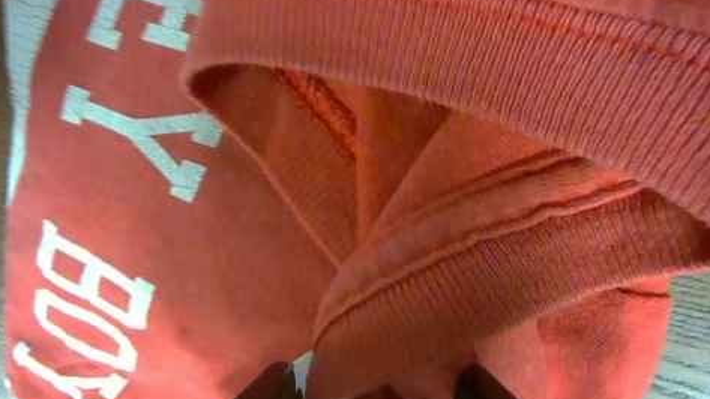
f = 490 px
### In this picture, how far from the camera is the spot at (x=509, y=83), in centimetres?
7.1 cm from the camera.

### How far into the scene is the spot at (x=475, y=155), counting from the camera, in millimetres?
Somewhere near 77 mm.

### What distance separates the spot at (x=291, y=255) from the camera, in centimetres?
Somewhere near 10.3 cm.

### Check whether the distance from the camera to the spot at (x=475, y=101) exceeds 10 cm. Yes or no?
No

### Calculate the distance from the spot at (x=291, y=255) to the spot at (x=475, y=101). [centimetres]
Just about 5.1 cm.

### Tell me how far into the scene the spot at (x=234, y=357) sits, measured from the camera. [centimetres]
Roughly 11.3 cm from the viewpoint.

